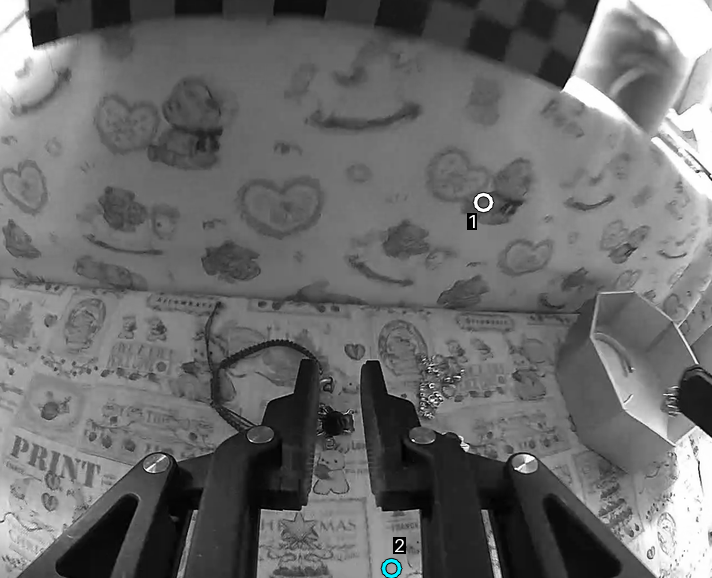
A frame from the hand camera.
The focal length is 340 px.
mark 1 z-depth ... 14.3cm
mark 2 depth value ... 10.2cm
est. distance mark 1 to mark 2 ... 16.3cm
